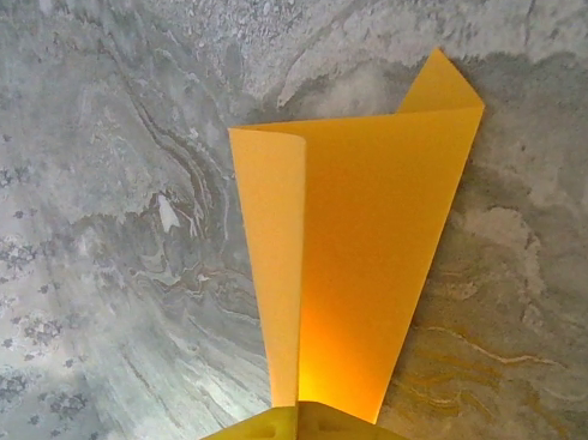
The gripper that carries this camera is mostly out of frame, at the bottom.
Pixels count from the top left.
### Tell me the sideways offset of the paper at pixel (347, 197) relative to the end effector. Answer in cm.
1.0 to the right

### Could you estimate how far the paper at pixel (347, 197) is from the camera (cm)?
9.0

### Up or down from the gripper's aim in the wrist cam: how far to the paper at pixel (347, 197) (cm)?
4.3 up

